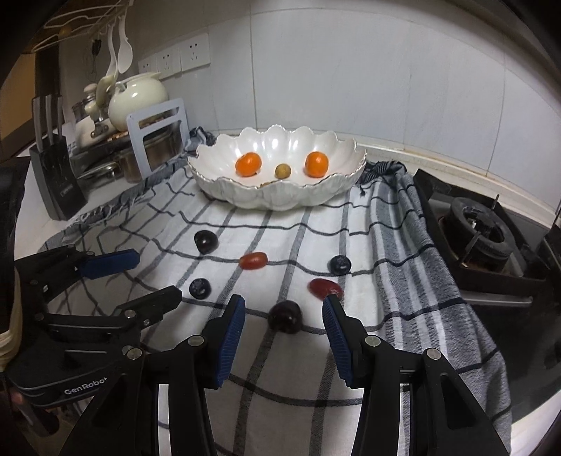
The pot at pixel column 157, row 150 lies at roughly 16 inches from the camera.
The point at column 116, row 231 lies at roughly 11 inches from the camera.
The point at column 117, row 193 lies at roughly 16 inches from the camera.
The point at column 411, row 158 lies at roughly 15 inches from the camera.
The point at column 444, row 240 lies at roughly 7 inches from the camera.
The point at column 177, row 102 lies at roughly 15 inches from the camera.
